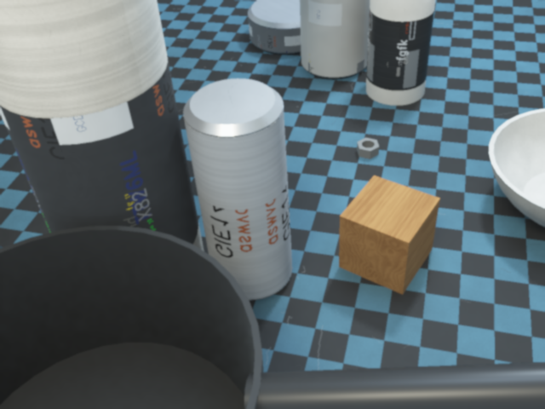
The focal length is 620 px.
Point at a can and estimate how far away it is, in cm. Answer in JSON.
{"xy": [243, 181], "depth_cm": 32.7}
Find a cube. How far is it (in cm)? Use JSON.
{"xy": [387, 233], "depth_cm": 36.9}
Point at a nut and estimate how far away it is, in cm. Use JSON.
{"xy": [368, 148], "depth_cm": 49.5}
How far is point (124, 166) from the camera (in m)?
0.309
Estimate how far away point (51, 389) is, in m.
0.351
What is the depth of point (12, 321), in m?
0.330
